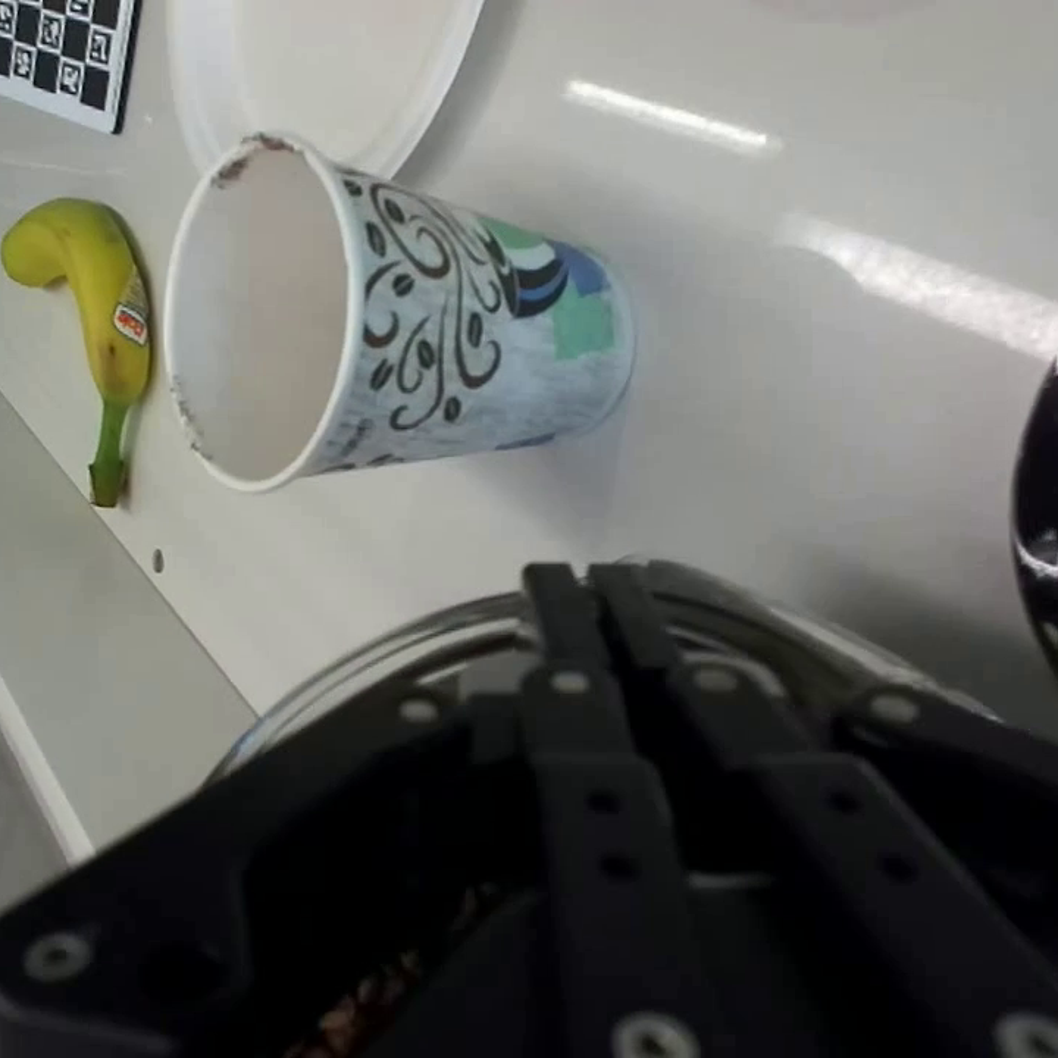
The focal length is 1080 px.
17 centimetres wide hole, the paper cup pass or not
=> Yes.
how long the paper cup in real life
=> Roughly 12.2 centimetres at its longest.
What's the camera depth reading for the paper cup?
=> I'd say 25.3 centimetres.
